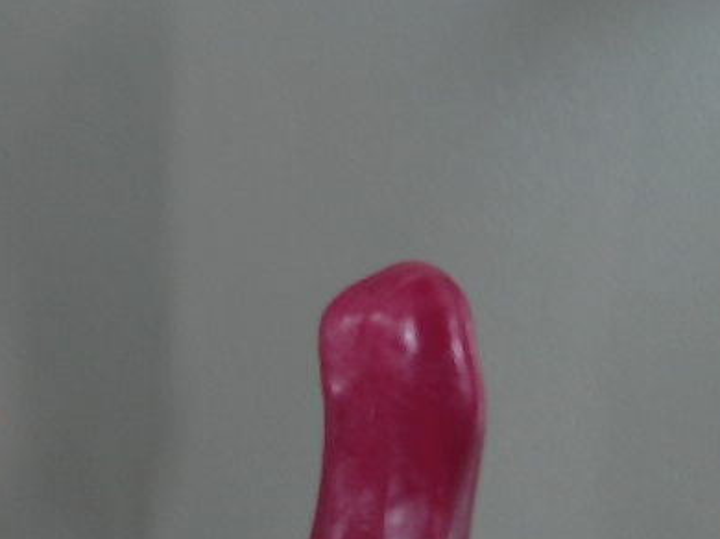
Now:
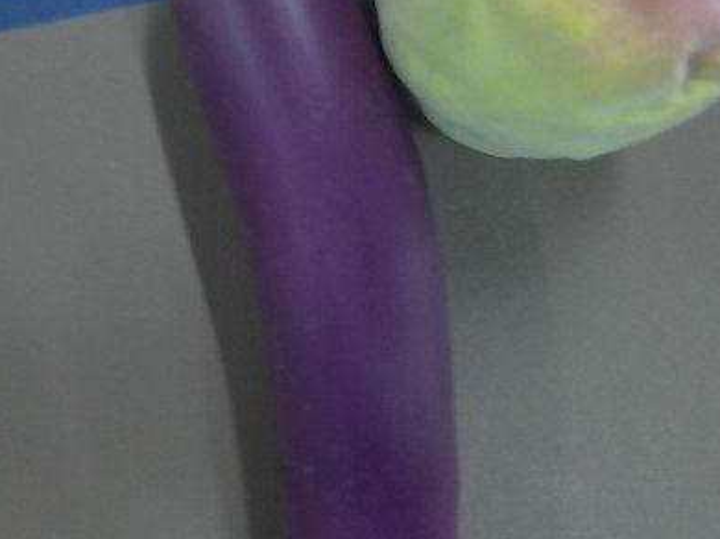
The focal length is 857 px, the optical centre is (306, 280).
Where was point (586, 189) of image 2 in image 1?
out of view
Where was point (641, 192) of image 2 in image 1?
out of view
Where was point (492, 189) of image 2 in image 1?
out of view
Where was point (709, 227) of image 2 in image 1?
out of view
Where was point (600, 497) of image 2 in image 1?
out of view
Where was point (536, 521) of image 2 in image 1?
out of view
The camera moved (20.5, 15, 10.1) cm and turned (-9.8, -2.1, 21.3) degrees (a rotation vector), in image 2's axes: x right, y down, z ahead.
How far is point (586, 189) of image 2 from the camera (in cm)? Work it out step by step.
Match in image 1: out of view, so can't triangulate
Depth by eye ≈ 21.6 cm
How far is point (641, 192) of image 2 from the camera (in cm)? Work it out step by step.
Match in image 1: out of view, so can't triangulate
Depth by eye ≈ 21.8 cm
